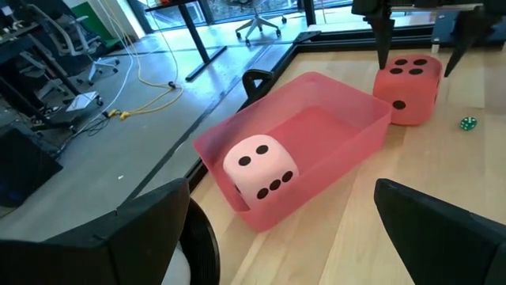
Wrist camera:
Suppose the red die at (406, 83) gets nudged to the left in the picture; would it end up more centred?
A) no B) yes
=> B
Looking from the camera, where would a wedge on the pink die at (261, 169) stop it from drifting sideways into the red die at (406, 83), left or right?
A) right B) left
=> A
